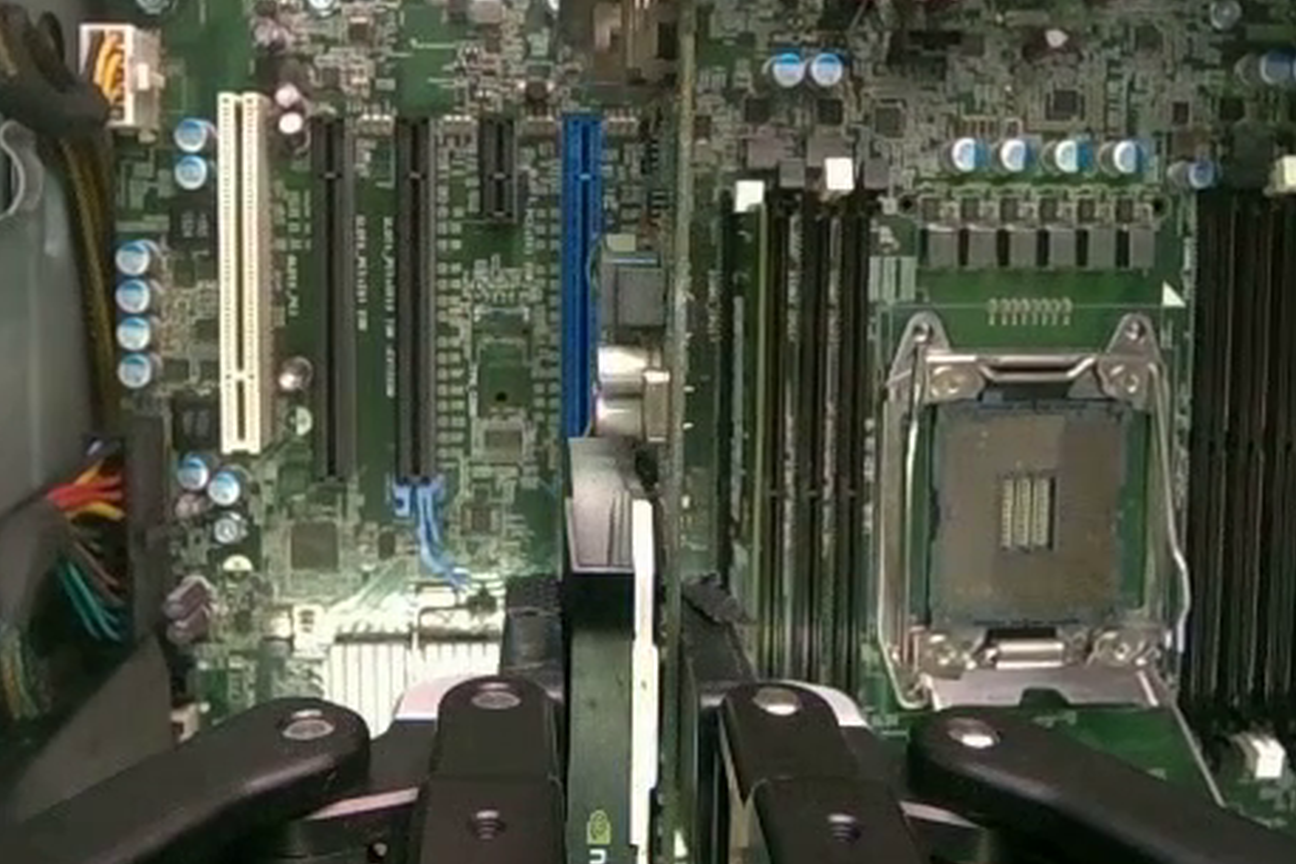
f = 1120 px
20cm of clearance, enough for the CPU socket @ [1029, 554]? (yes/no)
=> yes
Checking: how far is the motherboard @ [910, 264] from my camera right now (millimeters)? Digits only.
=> 282
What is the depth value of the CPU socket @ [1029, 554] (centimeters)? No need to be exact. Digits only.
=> 29
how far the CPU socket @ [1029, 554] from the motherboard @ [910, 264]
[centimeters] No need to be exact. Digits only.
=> 8
